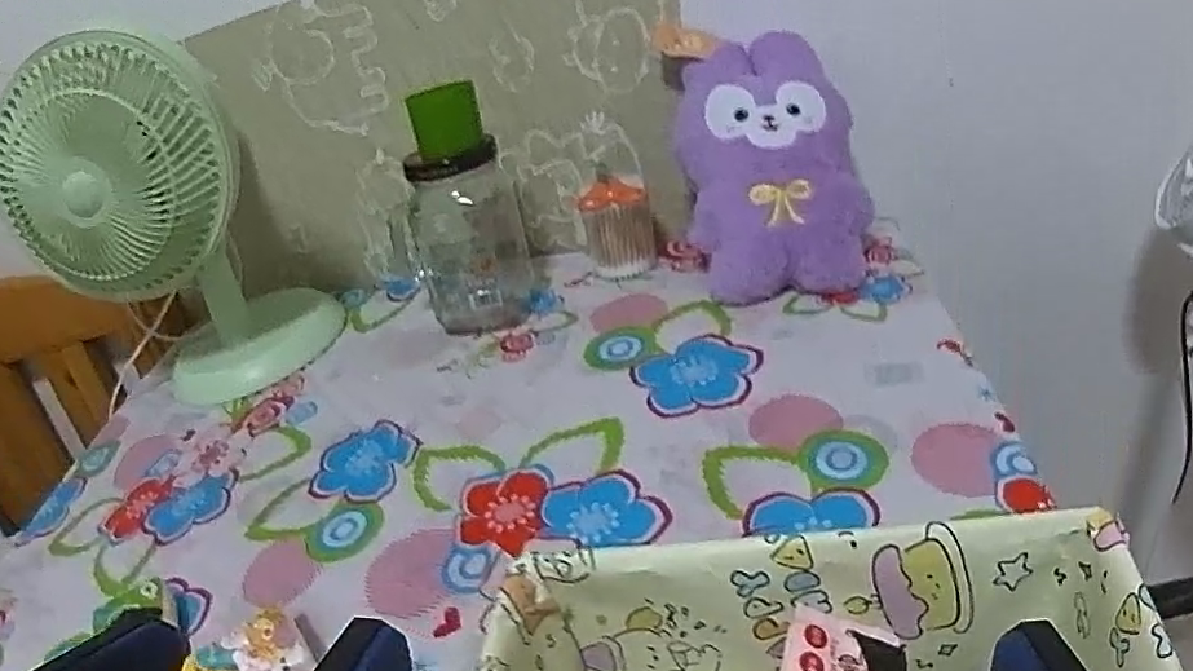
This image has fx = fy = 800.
Told to pick the object farther right in the photo, which should the robot choose: the purple plush rabbit or the green desk fan?

The purple plush rabbit

If every pixel's x is replaced by image width minus x, does the purple plush rabbit then sit to the left or right of the green desk fan?

Left

